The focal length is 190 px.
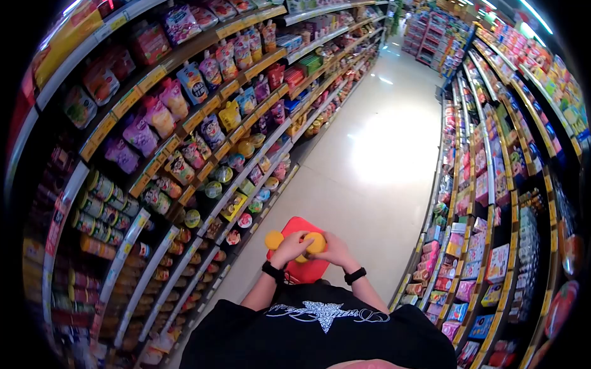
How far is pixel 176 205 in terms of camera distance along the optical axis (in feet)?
2.161

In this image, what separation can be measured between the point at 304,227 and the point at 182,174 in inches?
24.56

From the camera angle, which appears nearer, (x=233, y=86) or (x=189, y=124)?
(x=189, y=124)

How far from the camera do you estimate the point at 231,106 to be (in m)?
0.713

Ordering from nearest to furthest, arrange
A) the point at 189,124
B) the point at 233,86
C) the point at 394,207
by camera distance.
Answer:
the point at 189,124 → the point at 233,86 → the point at 394,207

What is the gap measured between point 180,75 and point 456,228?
174.4cm

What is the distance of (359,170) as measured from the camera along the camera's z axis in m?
2.338

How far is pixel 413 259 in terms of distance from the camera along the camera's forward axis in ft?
4.094

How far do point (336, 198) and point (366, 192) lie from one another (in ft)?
1.110

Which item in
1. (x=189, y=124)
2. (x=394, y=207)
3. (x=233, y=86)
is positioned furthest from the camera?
(x=394, y=207)

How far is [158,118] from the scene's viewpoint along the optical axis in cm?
44.4

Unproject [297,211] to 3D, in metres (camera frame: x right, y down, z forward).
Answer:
(0.023, 0.306, 2.145)

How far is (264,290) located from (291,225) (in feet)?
1.963

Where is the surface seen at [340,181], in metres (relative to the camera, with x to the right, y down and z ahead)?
(0.520, -0.034, 2.203)

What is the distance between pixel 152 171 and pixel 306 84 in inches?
40.10

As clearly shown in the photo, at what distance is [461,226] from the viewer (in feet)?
3.260

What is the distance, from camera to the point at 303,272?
93.7cm

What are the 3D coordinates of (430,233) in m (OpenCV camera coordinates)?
(1.075, 0.392, 1.235)

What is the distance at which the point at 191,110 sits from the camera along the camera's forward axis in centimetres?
56.0

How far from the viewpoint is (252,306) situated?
36.5cm

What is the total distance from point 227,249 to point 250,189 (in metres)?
0.472

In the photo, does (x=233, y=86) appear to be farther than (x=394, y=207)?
No
